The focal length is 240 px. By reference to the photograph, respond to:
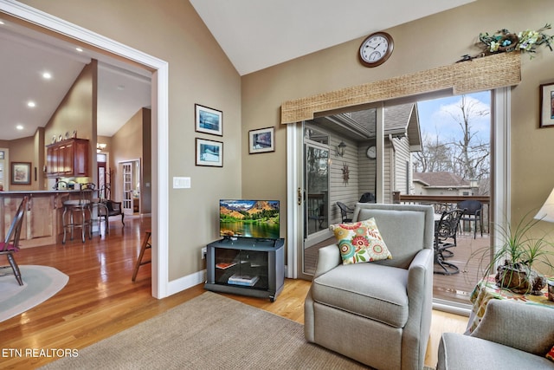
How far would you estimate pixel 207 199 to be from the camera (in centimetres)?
293

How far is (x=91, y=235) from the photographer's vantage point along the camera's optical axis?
17.4ft

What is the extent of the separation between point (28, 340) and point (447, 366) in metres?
2.64

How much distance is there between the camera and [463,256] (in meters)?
2.65

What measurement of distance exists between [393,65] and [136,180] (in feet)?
30.5

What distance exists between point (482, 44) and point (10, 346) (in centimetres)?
424

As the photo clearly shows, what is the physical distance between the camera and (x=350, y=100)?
99.0 inches

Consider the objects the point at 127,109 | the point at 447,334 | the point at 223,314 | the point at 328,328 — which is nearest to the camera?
the point at 447,334

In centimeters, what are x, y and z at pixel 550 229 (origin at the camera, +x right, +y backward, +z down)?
(204, -180, 33)

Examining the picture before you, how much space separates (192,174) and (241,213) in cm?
72

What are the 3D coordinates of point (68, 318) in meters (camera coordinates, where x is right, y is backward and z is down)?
(-1.77, -2.06, 1.14)

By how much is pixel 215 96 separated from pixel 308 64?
120 cm

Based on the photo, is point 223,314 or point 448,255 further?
point 448,255

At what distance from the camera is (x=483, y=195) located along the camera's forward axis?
83.6 inches

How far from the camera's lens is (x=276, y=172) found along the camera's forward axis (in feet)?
10.1

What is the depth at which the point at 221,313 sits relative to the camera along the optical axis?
7.06ft

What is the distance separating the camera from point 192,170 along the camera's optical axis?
2.76 meters

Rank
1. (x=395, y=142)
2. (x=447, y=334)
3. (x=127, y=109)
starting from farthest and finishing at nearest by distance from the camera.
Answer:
(x=127, y=109) > (x=395, y=142) > (x=447, y=334)

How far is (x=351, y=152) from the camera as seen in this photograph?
3.34 m

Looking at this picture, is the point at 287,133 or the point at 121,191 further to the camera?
the point at 121,191

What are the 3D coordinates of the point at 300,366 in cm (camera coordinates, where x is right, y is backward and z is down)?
(15, -151, 113)

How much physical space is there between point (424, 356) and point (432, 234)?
850mm

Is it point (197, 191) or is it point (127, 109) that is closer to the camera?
point (197, 191)
